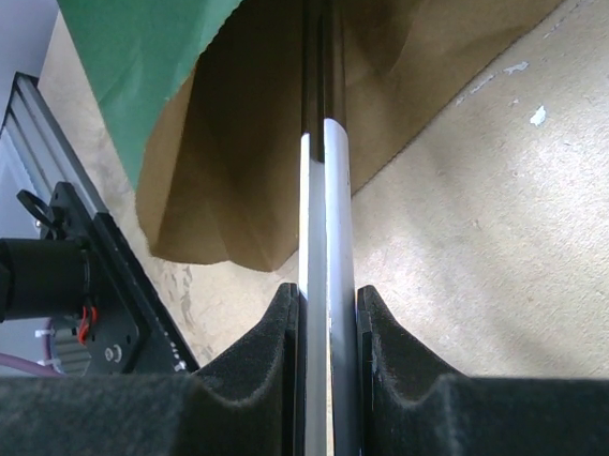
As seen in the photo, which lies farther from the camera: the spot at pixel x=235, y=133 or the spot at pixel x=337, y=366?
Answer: spot at pixel x=235, y=133
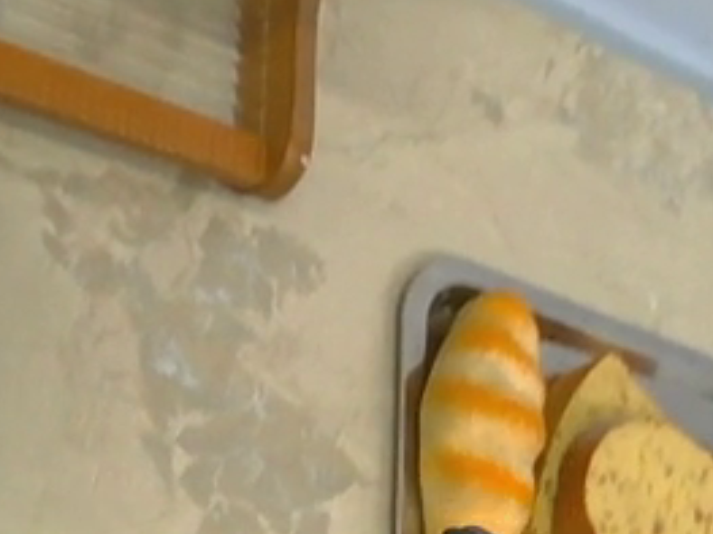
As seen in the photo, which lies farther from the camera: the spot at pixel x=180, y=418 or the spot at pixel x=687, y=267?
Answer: spot at pixel x=687, y=267
